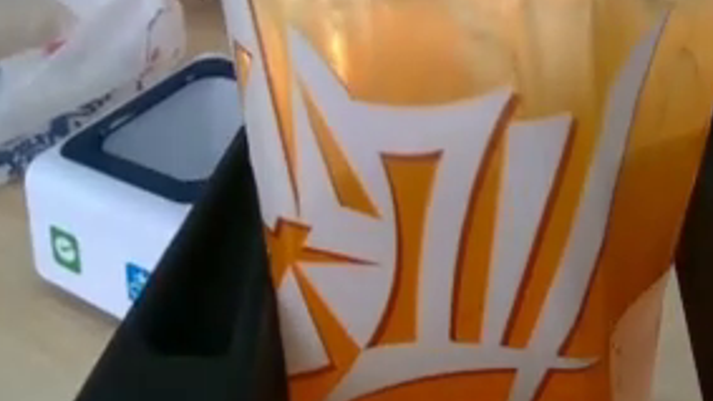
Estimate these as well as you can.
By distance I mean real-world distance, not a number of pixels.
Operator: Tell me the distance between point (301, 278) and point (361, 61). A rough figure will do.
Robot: approx. 1in
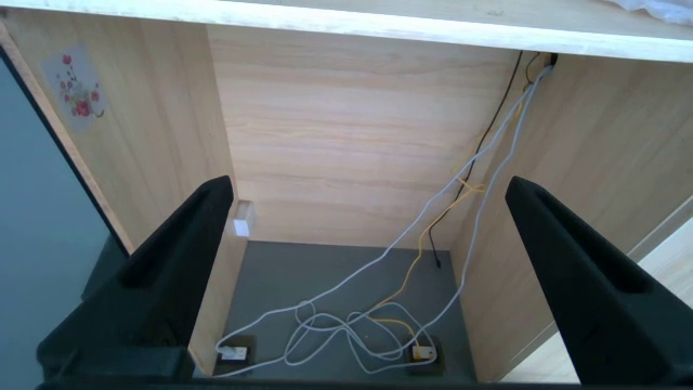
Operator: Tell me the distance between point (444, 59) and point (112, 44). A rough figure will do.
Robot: approx. 25in
